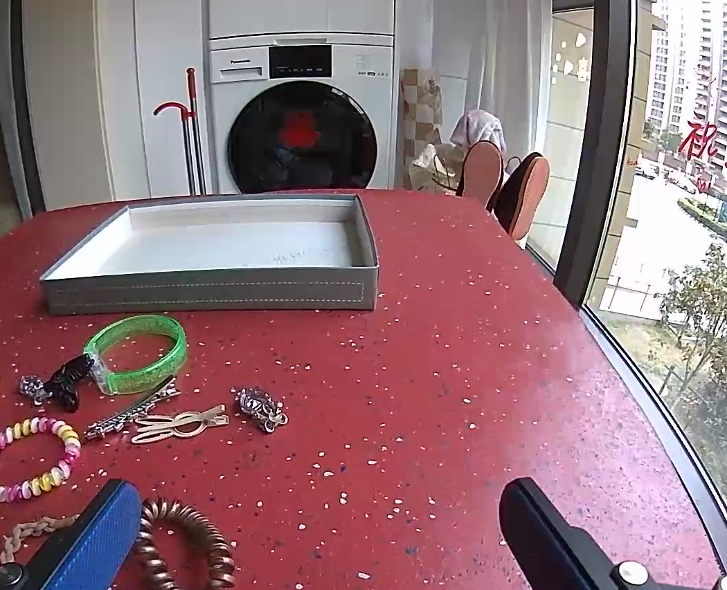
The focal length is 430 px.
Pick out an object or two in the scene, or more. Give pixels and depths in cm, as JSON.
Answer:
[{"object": "red table", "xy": [433, 373], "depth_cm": 26.9}]

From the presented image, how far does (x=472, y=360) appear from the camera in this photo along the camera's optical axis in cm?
28.3

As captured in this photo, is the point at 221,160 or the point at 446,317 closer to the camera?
the point at 446,317

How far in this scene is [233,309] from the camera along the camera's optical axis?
1.056 feet

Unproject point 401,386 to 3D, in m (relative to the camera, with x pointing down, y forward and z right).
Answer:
(0.055, 0.255, 0.024)

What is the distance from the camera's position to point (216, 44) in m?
1.15

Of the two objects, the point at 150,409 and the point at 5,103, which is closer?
the point at 150,409

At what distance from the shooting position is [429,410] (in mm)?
238

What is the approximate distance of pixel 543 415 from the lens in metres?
0.24

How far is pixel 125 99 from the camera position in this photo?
3.679 ft

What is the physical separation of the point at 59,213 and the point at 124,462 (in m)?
0.61

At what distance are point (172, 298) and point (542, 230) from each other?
1.62m

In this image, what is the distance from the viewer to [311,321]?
1.033ft

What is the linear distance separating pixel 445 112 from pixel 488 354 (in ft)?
4.36

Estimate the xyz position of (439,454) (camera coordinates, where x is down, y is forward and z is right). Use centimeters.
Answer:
(8.2, 20.9, 4.1)

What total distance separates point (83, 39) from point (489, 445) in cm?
132.6

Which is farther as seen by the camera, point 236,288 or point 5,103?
point 5,103

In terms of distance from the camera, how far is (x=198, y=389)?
24.1 centimetres
